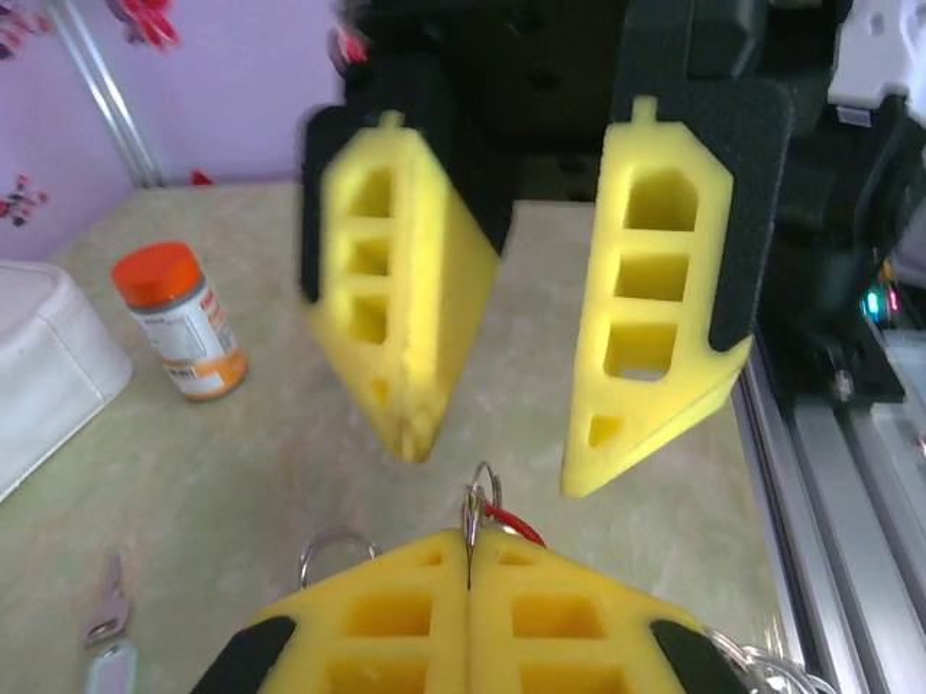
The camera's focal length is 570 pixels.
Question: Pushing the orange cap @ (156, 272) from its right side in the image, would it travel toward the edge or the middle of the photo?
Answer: the edge

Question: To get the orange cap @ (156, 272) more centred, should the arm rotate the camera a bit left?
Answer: yes

